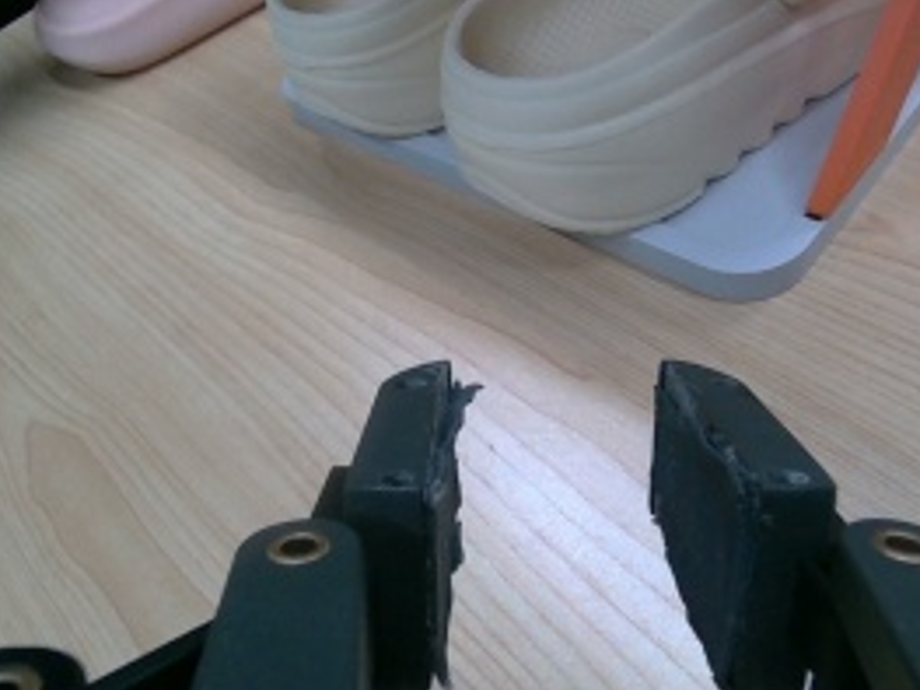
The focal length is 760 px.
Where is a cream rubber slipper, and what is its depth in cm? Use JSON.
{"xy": [627, 71], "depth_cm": 19.8}
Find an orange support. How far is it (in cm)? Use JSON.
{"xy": [890, 71], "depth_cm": 19.9}
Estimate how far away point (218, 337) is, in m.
0.268
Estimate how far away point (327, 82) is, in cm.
27.0
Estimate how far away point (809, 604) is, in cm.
7.4
